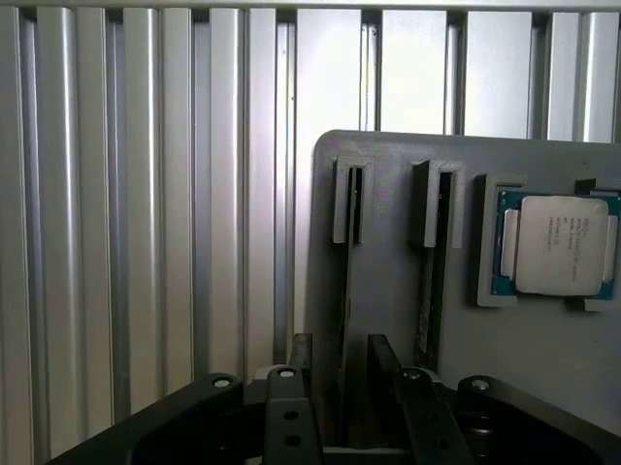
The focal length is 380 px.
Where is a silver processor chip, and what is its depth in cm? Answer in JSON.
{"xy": [564, 230], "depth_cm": 16.0}
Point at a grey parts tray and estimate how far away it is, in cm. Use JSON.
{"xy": [404, 223], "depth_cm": 17.4}
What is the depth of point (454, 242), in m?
0.150
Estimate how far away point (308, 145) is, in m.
0.179
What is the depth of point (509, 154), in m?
0.172
